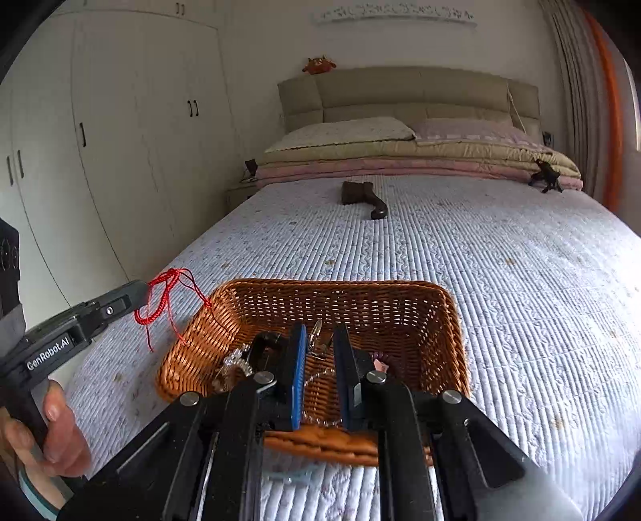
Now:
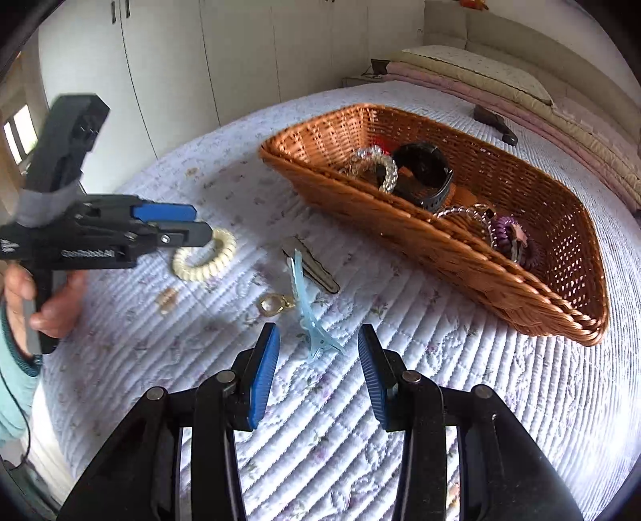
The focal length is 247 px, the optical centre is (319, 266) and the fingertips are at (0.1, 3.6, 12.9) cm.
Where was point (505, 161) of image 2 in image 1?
[355, 294]
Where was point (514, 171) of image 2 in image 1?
[366, 298]
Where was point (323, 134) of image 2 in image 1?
[197, 341]
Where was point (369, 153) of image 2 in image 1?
[233, 359]
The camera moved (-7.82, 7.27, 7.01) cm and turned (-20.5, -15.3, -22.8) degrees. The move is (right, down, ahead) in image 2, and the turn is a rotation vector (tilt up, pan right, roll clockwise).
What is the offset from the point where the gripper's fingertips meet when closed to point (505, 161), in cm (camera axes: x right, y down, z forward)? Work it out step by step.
Match in image 1: (355, 294)
Lens distortion: too large to triangulate
Estimated depth ≈ 18.5 cm
Right of the camera ≈ 19.4 cm
Down from the camera ≈ -10.9 cm
From the fingertips = (right, down, depth) - fingertips = (19.4, -10.9, 18.5) - (0.1, 3.6, 12.9) = (19.3, -14.5, 5.6) cm
Is that point where the fingertips would close? no
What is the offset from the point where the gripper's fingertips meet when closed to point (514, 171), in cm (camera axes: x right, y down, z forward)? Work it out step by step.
Match in image 1: (366, 298)
Lens distortion: too large to triangulate
Estimated depth ≈ 18.2 cm
Right of the camera ≈ 20.2 cm
Down from the camera ≈ -9.9 cm
From the fingertips = (right, down, depth) - fingertips = (20.2, -9.9, 18.2) - (0.1, 3.6, 12.9) = (20.1, -13.5, 5.3) cm
Is that point where the fingertips would close? no
